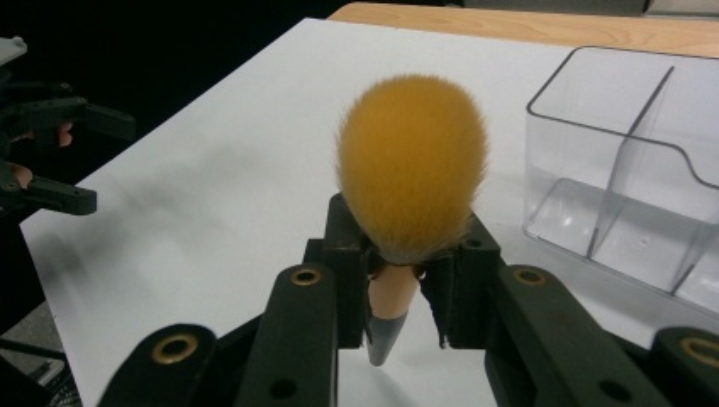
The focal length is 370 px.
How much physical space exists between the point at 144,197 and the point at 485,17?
47.9 cm

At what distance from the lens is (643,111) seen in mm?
161

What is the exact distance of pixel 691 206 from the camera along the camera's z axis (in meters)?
0.151

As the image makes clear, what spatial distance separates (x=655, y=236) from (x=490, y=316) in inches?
5.95

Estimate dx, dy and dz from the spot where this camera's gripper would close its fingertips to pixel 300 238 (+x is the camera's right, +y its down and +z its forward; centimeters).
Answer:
(-5.7, 2.3, 19.2)

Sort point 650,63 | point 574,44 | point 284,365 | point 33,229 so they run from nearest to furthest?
point 284,365, point 650,63, point 574,44, point 33,229

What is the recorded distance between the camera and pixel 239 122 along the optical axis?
0.454 m

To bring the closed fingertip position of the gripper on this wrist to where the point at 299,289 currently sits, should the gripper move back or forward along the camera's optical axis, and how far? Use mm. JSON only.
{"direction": "back", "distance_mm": 44}

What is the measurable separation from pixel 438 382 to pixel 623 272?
0.404 feet

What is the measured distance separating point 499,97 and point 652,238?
0.204m

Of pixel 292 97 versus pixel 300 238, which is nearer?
pixel 300 238

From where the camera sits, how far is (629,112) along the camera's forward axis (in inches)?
7.77

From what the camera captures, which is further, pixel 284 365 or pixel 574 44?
pixel 574 44

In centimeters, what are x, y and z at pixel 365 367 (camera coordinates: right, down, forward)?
(0.4, 10.0, 22.3)

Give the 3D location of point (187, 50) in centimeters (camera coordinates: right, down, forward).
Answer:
(-43.2, -38.6, 92.4)

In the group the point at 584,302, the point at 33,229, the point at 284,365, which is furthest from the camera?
the point at 33,229

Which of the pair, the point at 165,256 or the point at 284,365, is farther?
the point at 165,256

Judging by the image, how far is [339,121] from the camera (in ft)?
1.295

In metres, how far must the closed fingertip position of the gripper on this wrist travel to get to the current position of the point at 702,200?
0.132

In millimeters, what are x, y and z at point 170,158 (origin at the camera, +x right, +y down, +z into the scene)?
(-230, -54, 448)

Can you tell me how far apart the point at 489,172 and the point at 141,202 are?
365 millimetres

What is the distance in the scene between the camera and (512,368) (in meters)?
0.067

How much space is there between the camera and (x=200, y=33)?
0.938m

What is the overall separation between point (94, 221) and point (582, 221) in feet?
1.536

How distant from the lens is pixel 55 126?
1.043 ft

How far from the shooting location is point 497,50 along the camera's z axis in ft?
1.293

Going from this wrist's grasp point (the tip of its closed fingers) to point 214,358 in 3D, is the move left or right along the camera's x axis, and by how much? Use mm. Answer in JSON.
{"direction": "left", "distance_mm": 31}
